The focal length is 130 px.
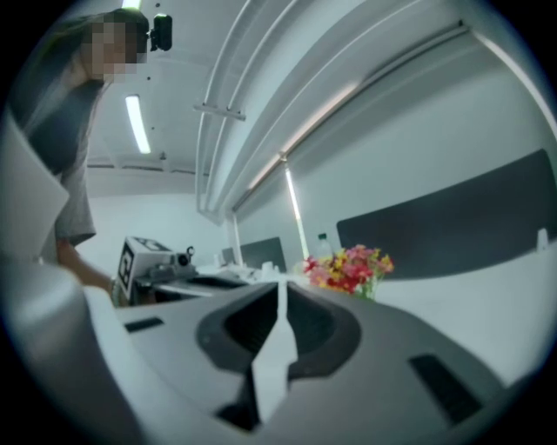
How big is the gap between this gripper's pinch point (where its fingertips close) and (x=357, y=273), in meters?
0.129

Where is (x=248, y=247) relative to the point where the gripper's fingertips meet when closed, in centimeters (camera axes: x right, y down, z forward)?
(-29.4, 20.5, 110.2)

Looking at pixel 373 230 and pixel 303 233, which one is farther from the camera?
pixel 303 233

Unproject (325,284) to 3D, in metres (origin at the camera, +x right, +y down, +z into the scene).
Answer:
(0.064, 0.091, 0.168)

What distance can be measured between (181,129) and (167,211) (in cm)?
184.9

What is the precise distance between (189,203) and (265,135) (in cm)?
278.8

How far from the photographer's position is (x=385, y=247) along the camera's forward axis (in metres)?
0.350

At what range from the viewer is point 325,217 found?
0.882 m

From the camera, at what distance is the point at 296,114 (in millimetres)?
822

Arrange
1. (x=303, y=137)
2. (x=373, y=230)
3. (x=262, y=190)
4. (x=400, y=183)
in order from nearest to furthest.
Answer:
(x=373, y=230)
(x=400, y=183)
(x=303, y=137)
(x=262, y=190)

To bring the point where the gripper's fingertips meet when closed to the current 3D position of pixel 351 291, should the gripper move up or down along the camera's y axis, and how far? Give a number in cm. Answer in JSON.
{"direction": "down", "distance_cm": 5.0}

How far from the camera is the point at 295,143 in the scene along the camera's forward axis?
102.1 centimetres

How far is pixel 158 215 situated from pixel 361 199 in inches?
144.42

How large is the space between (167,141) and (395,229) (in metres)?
3.502

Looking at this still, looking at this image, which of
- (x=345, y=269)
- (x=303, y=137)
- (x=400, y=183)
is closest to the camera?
(x=345, y=269)

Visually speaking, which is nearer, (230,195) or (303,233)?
(303,233)

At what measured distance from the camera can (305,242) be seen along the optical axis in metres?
1.051

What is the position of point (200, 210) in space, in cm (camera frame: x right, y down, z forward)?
(-192.6, -22.6, 289.0)

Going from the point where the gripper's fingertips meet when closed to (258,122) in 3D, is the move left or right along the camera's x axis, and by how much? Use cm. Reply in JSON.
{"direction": "left", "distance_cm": 19.0}

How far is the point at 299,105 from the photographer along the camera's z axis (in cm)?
75.3

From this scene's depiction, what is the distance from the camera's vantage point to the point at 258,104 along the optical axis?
0.932 meters

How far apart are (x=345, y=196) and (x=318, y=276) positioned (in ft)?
2.276

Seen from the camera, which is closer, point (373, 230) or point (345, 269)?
point (345, 269)

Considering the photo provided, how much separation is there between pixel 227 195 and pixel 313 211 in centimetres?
181.4

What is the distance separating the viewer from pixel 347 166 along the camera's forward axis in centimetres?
70.8

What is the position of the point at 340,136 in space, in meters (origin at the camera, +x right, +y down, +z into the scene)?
(0.385, -0.531, 0.711)

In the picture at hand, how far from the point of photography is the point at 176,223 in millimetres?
2558
